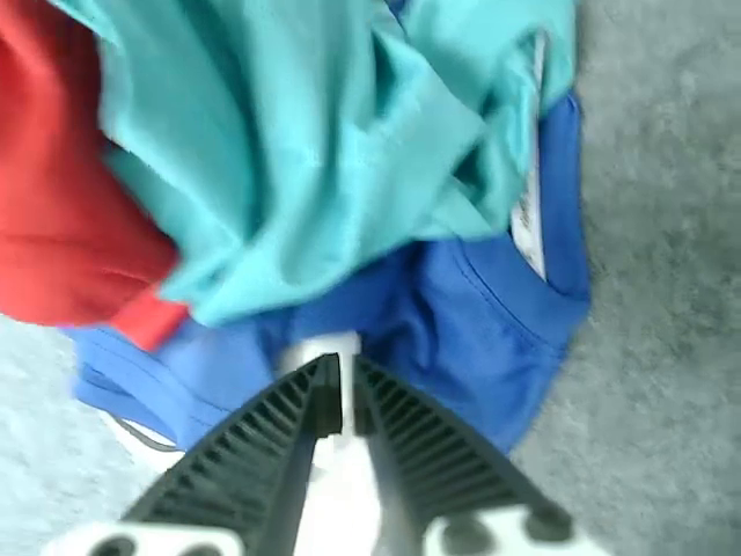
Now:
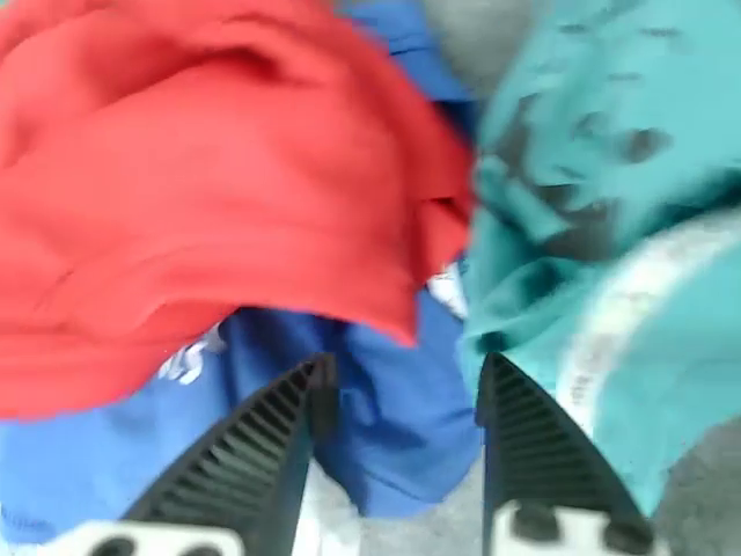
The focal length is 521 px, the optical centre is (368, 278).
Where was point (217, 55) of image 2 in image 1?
out of view
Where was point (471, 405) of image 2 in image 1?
[534, 363]
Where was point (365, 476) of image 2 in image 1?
hidden
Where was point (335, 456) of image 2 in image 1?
hidden
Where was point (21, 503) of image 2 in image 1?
[97, 351]
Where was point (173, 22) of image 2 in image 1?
out of view
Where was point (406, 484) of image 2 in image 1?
hidden
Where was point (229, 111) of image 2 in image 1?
out of view
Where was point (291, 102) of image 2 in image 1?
out of view
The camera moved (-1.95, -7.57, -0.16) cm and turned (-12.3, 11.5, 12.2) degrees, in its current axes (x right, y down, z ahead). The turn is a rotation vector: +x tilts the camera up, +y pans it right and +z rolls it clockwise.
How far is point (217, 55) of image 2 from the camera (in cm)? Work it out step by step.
In image 1: out of view, so can't triangulate
Depth by eye ≈ 15.8 cm
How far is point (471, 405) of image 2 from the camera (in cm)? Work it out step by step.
In image 1: (534, 363)
Lens distortion: small
Corrected for the turn = (534, 363) rotated by (12.3, -11.5, -12.2) degrees = (426, 225)
Shift in y = 225 − 405 = -180 px
Pixels from centre = 225 − 278 = -53 px
Depth = (focal length × move down − pixels from centre × move ahead) ÷ shift = (521 × (-7.57) − (-53) × (-0.16)) ÷ (-180) = (-3943.97 − 8.48) ÷ (-180) = -3952.45 ÷ (-180) = 22.0 cm
